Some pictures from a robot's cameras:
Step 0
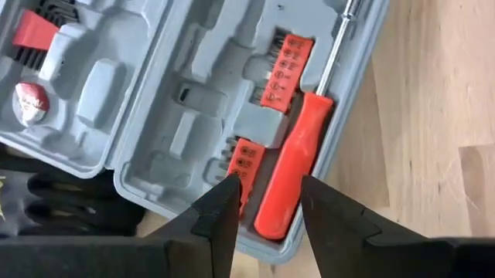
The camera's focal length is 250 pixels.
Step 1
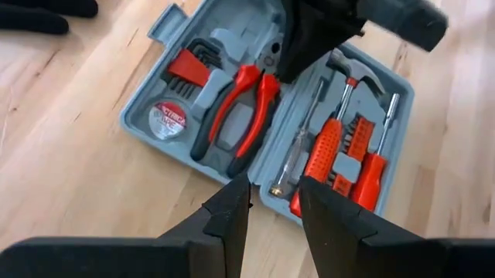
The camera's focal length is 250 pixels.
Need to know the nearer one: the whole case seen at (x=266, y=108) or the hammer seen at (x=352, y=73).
the whole case
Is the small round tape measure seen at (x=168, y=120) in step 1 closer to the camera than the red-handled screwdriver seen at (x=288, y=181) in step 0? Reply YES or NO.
NO
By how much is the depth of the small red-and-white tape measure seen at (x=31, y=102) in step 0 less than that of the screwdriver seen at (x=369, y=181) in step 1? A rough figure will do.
6 cm
